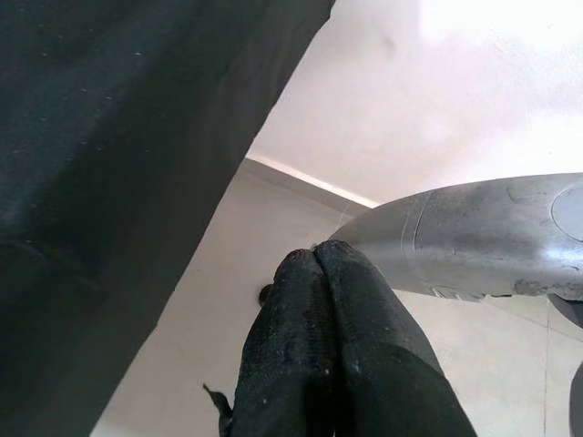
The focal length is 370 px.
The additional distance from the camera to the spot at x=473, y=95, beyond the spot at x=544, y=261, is 33.0 cm.
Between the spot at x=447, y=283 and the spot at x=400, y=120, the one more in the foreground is the spot at x=447, y=283.
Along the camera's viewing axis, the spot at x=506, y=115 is 57.0 cm out.
